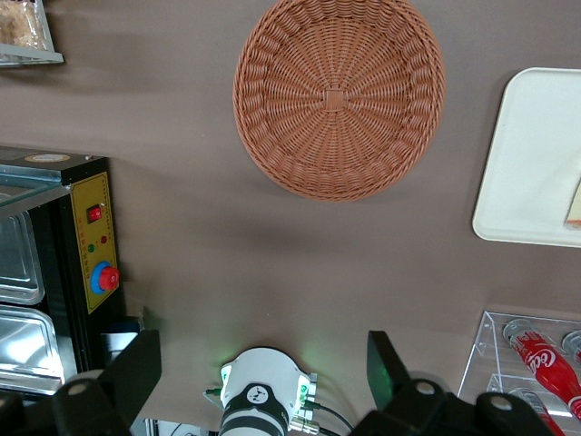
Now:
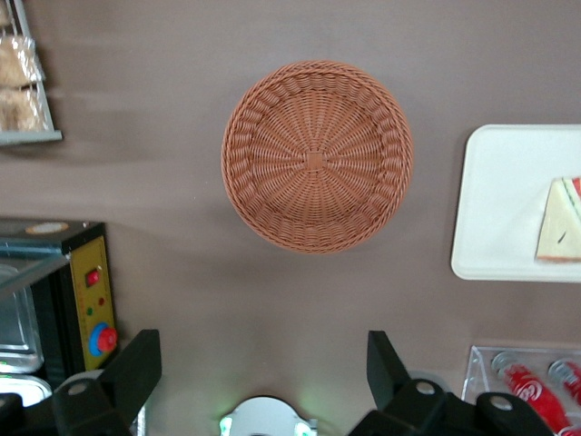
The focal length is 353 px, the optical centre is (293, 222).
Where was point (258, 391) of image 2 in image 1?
[260, 342]
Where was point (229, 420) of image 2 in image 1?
[229, 368]
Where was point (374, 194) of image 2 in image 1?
[396, 141]
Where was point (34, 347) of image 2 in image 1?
[35, 279]
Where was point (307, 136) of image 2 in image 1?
[328, 71]
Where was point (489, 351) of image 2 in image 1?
[502, 317]
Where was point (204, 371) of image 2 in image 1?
[207, 318]
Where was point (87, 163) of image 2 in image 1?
[90, 92]
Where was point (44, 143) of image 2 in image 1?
[44, 67]
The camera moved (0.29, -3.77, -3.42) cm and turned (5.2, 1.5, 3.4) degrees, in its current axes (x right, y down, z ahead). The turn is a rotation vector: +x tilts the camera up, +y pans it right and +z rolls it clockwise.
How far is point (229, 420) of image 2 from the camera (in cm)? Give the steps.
Same point in image 1: (229, 368)
Lens distortion: small
With the camera's turn undone = (229, 368) rotated by (-5.2, -1.5, -3.4) degrees = (227, 412)
Parallax in y = 412 - 420 = -8 px, too small to triangulate
Estimated depth: about 72.1 cm
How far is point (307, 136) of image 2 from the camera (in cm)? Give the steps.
Same point in image 1: (328, 71)
Lens distortion: small
With the camera's turn undone = (328, 71) rotated by (-5.2, -1.5, -3.4) degrees = (310, 106)
Parallax in y = 106 - 136 = -30 px
Pixels from centre = 106 - 222 = -116 px
Depth = (focal length * move down - pixels from centre * move ahead) / parallax = (353 * (-3.77) - (-116) * (-3.42)) / (-30) = (-1330.81 - 396.72) / (-30) = -1727.53 / (-30) = 57.6 cm
